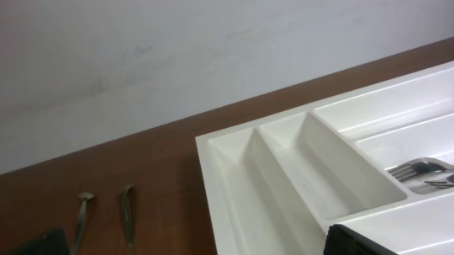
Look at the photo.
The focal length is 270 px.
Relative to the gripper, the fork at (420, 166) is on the right.
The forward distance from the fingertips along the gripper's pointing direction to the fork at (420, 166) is 8 in.
